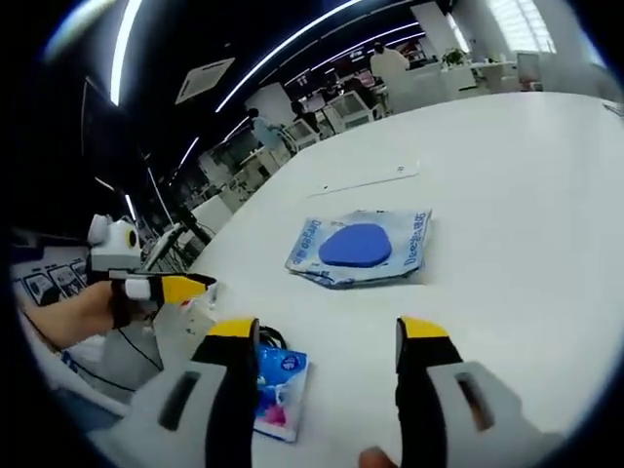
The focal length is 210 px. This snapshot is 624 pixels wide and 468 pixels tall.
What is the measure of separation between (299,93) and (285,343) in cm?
381.4

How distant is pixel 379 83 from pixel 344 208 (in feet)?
10.598

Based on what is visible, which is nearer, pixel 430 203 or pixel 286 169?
pixel 430 203

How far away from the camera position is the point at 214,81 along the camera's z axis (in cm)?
252.8

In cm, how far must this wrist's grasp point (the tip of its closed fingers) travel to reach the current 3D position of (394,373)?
8.9

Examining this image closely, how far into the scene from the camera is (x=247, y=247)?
19.75 inches

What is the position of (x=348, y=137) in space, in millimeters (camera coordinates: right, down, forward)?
(112, -394, 839)

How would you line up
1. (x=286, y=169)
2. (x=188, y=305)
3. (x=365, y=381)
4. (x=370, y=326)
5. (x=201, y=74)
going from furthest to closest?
(x=201, y=74)
(x=286, y=169)
(x=188, y=305)
(x=370, y=326)
(x=365, y=381)

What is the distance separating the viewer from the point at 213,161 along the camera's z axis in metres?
4.782

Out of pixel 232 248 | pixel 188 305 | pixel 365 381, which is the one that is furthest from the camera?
pixel 232 248

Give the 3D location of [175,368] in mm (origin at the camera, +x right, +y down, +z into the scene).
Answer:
(-300, 287, 260)

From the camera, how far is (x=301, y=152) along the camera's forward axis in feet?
3.675

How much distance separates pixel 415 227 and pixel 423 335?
18.5 cm

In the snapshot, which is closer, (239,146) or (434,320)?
(434,320)

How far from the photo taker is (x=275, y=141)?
11.341 feet

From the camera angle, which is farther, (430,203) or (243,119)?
(243,119)

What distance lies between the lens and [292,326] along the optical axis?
238mm

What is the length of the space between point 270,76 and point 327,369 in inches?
238.11

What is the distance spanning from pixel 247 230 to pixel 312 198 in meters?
0.237

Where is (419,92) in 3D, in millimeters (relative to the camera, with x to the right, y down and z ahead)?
(673, -943, 1084)

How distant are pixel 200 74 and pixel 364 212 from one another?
340.8 cm

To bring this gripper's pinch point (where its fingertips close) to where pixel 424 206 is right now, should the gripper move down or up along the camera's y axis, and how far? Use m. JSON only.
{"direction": "up", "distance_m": 0.087}

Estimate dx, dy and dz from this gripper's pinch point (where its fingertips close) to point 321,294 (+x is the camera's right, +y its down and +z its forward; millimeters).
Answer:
(-14, 33, 131)

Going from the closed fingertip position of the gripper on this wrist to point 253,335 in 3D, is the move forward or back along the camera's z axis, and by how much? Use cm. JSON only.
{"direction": "back", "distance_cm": 4.4}

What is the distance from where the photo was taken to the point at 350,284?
24.5 cm

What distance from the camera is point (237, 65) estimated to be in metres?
2.863

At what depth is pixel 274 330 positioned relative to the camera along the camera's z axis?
23.1 cm
